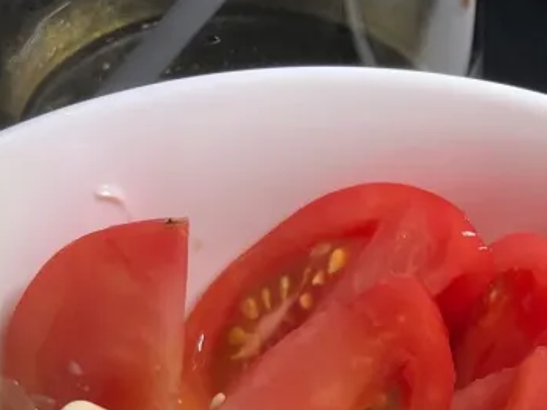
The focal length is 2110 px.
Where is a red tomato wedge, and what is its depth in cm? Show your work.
Position in the image: (327, 274)
Endpoints: (190, 345), (460, 211)
Size in pixels = sqrt((460 - 190)^2 + (345 - 211)^2) = 301 px
Real size ≈ 4.3 cm
Distance = focal length * real size / size in pixels = 2110 * 4.3 / 301 = 30.1 cm
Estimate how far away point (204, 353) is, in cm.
30.8
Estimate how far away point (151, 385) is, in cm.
29.7
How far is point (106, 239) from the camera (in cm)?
29.0
